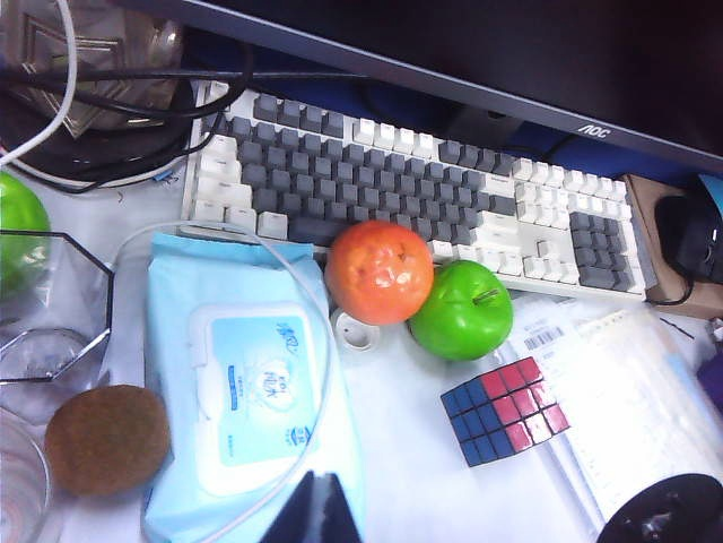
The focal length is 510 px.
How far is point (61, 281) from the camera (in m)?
0.328
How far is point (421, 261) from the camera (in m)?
0.354
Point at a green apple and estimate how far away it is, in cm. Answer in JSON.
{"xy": [463, 321], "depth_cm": 37.8}
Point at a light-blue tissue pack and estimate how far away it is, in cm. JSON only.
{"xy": [237, 339], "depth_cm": 32.7}
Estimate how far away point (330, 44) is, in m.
0.279
